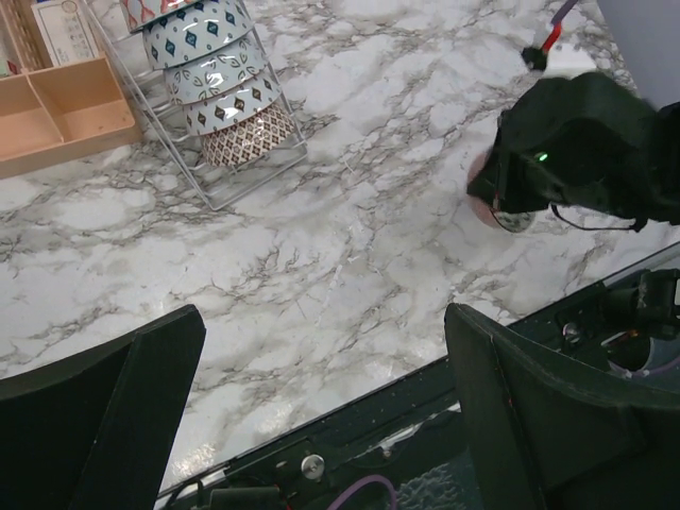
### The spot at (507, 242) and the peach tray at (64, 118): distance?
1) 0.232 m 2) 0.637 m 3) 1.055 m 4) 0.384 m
2

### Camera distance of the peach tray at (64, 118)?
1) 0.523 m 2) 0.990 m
1

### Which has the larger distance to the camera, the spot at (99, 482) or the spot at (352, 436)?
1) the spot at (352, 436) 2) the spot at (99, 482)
1

